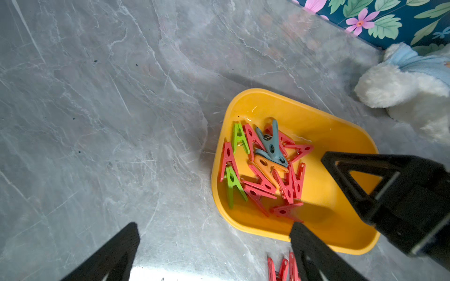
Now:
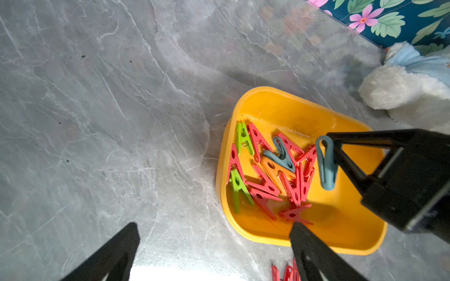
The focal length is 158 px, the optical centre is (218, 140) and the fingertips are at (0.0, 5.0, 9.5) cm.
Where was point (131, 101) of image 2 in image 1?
[136, 100]
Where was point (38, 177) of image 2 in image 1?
[54, 165]
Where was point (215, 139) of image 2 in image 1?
[213, 135]
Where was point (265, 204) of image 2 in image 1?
[258, 200]
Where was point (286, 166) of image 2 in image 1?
[279, 162]
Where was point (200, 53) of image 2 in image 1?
[199, 56]
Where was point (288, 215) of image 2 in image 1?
[278, 211]
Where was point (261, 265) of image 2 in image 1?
[257, 256]
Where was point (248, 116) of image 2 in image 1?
[244, 117]
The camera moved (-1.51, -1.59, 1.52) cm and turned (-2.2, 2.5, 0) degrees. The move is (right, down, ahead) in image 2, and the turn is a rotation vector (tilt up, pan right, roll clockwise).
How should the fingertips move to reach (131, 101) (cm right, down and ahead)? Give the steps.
Match in image 1: (136, 100)
Lens distortion: small
With the camera's turn undone = (136, 100) rotated by (2.2, -2.5, 0) degrees = (126, 92)
Parallax in y = 92 - 101 = -9 px, too small to triangulate
Depth ≈ 21.1 cm
Right of the camera ≈ -11.5 cm
Down from the camera ≈ -5.0 cm
Offset = (right, down, depth) - fingertips = (-11.5, -5.0, 21.1) - (0.0, 5.0, 9.5) = (-11.5, -10.0, 11.6) cm
Between the fingers? no
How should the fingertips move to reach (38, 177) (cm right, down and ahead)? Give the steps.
Match in image 1: (54, 165)
Lens distortion: small
With the camera's turn undone = (54, 165) rotated by (2.2, -2.5, 0) degrees = (40, 160)
Parallax in y = 160 - 177 = -17 px
Pixels from centre = 160 - 140 = 20 px
Depth = (focal length * move down - pixels from centre * move ahead) / parallax = (158 * (-1.59) - 20 * 1.52) / (-17) = (-251.22 - 30.4) / (-17) = -281.62 / (-17) = 16.6 cm
Right of the camera ≈ -19.0 cm
Down from the camera ≈ 3.6 cm
Offset = (right, down, depth) - fingertips = (-19.0, 3.6, 16.6) - (0.0, 5.0, 9.5) = (-19.0, -1.4, 7.1) cm
Between the fingers? no
